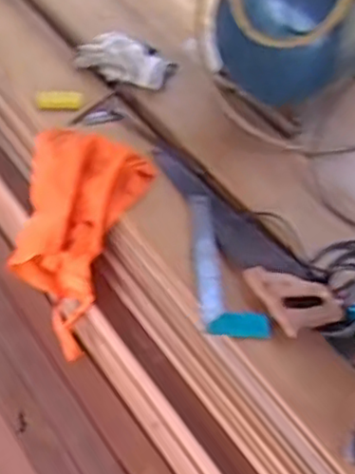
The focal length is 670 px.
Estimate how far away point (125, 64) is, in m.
1.518
